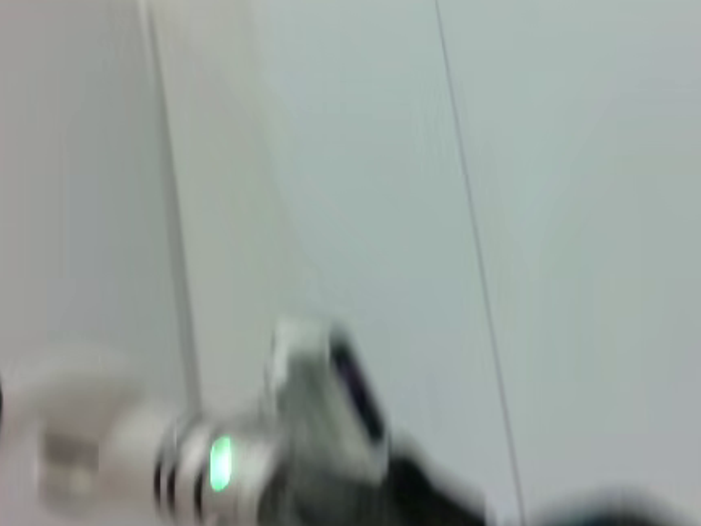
Query: Find the depth of the spot at (606, 180).
(a) 0.75 m
(b) 1.19 m
Result: (a) 0.75 m
Query: Find the depth of the spot at (138, 7).
(a) 1.63 m
(b) 2.88 m
Result: (a) 1.63 m
Query: Find the depth of the spot at (183, 330).
(a) 1.57 m
(b) 2.98 m
(c) 5.66 m
(d) 0.83 m
Result: (a) 1.57 m
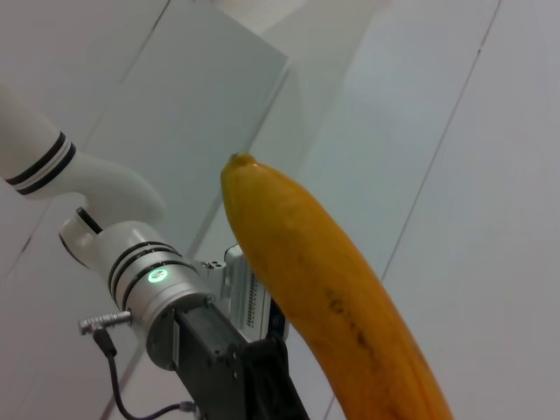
Query: Find the depth of the spot at (510, 297).
(a) 0.31 m
(b) 0.56 m
(c) 0.17 m
Result: (b) 0.56 m
Query: Find the depth of the spot at (540, 199).
(a) 0.16 m
(b) 0.59 m
(c) 0.31 m
(d) 0.08 m
Result: (b) 0.59 m
Query: Find the depth of the spot at (350, 30).
(a) 1.22 m
(b) 0.62 m
Result: (a) 1.22 m
